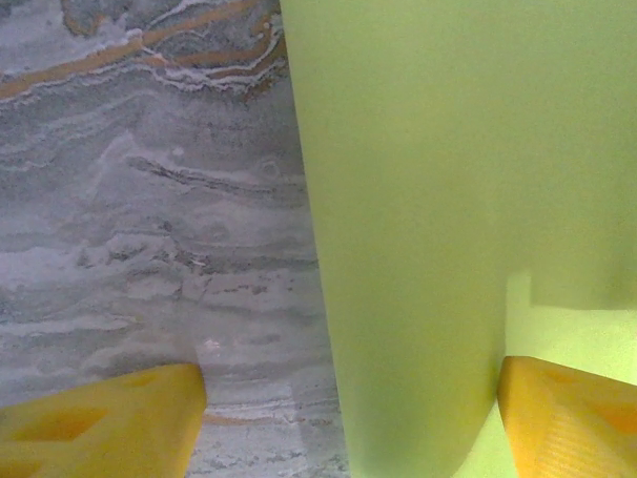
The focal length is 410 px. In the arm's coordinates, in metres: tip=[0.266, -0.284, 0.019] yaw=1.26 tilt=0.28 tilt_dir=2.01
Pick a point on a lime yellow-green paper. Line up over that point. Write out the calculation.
Lime yellow-green paper: pixel (485, 115)
Spot straight below the gripper: (345, 375)
Offset right in the picture ≈ 0.028 m
Offset up in the picture ≈ 0.058 m
Picture right, in the arm's axes = (cos(yaw), sin(yaw)) = (cos(1.26), sin(1.26)) = (0.306, 0.952)
Picture up, in the arm's axes = (-sin(yaw), cos(yaw)) = (-0.952, 0.306)
Move = offset right · picture right + offset up · picture up = 0.028 · (0.306, 0.952) + 0.058 · (-0.952, 0.306) = (-0.047, 0.044) m
Goal = tip + move = (0.266, -0.284) + (-0.047, 0.044) = (0.219, -0.240) m
Length of the move = √((-0.047)² + 0.044²) = 0.064 m
Lined up before the move (within 0.02 m)? 0.064 ≥ 0.02, so no
